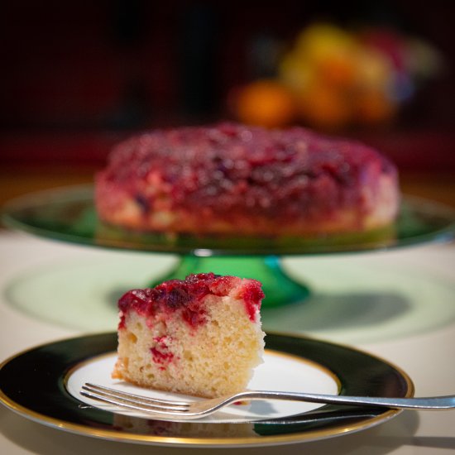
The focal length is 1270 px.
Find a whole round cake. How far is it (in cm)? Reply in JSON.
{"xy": [246, 183], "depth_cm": 85.6}
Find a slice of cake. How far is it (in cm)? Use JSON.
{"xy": [192, 334], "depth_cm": 63.9}
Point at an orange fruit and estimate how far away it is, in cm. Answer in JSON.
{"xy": [265, 104], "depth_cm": 162.5}
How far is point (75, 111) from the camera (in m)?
1.957
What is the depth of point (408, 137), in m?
1.642
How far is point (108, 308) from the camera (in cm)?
85.8
